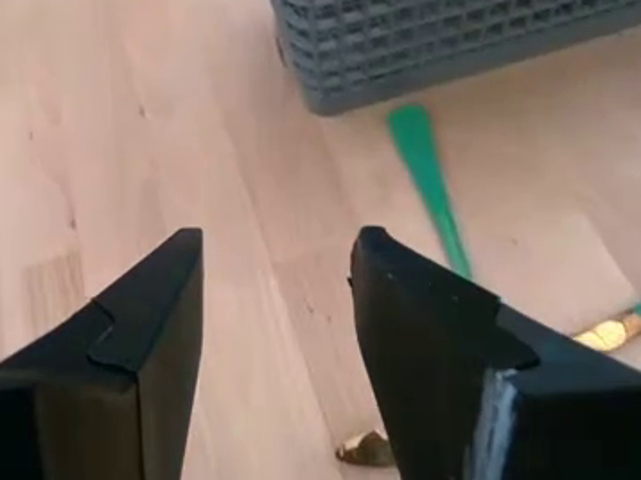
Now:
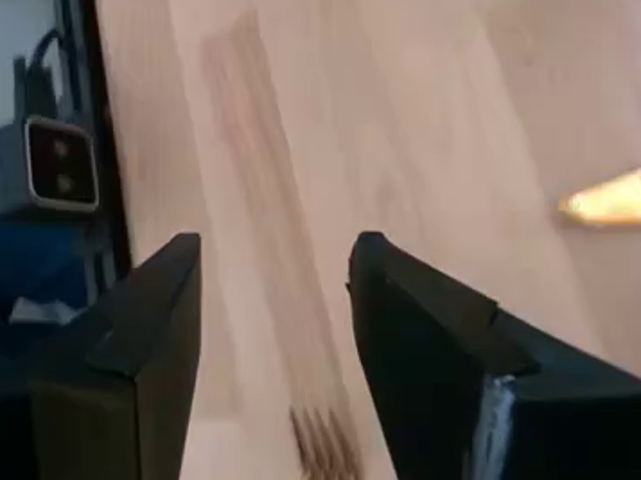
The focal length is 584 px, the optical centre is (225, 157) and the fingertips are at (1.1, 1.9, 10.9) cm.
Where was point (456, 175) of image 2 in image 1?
[254, 415]
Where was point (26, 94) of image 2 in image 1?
out of view
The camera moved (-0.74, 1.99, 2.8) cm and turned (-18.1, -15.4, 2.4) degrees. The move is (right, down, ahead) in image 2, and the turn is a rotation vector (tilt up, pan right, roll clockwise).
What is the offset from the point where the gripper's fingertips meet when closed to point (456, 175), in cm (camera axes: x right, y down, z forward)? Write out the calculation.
Same point in image 1: (254, 415)
Lens distortion: small
Corrected for the turn = (254, 415) rotated by (18.1, 15.4, -2.4) degrees = (416, 218)
Disparity in y = 218 - 175 = 43 px
Pixels from centre = 218 - 157 = 61 px
Depth = (focal length * move down - pixels from centre * move ahead) / disparity = (584 * 1.99 - 61 * 2.8) / 43 = (1162.16 - 170.8) / 43 = 991.36 / 43 = 23.1 cm
Right of the camera = (x - centre x) * depth / focal length = (456 - 225) * 23.1 / 584 = 9.1 cm
Down from the camera = (y - centre y) * depth / focal length = (175 - 157) * 23.1 / 584 = 0.7 cm
From the fingertips = (right, down, depth) - fingertips = (9.1, 0.7, 23.1) - (1.1, 1.9, 10.9) = (8.0, -1.2, 12.2) cm
Between the fingers? no
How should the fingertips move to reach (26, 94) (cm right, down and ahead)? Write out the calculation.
Same point in image 1: out of view, so can't triangulate
Depth ≈ 29.5 cm
Right of the camera = (x - centre x) * depth / focal length = (26 - 225) * 29.5 / 584 = -10.1 cm
Down from the camera = (y - centre y) * depth / focal length = (94 - 157) * 29.5 / 584 = -3.2 cm
From the fingertips = (right, down, depth) - fingertips = (-10.1, -3.2, 29.5) - (1.1, 1.9, 10.9) = (-11.2, -5.1, 18.6) cm
Between the fingers? no
